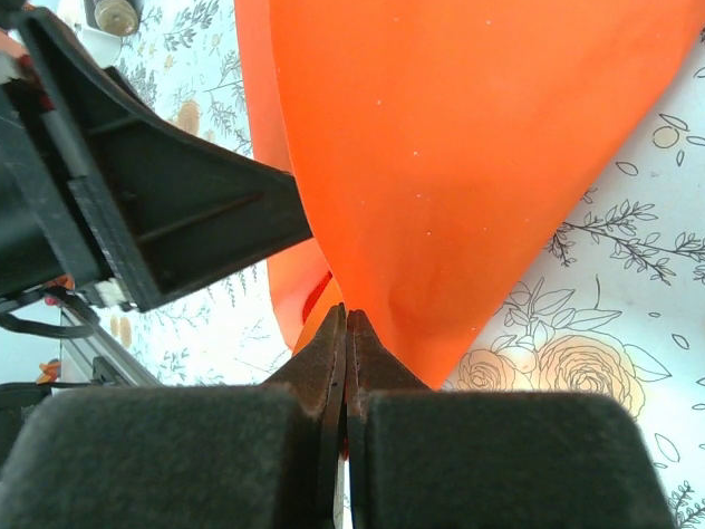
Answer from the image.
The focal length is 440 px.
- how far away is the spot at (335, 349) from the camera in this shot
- 104 millimeters
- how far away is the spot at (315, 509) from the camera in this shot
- 60 millimeters
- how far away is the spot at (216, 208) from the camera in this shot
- 162 millimeters
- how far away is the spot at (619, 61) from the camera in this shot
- 151 millimeters
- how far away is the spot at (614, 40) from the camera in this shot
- 151 millimeters
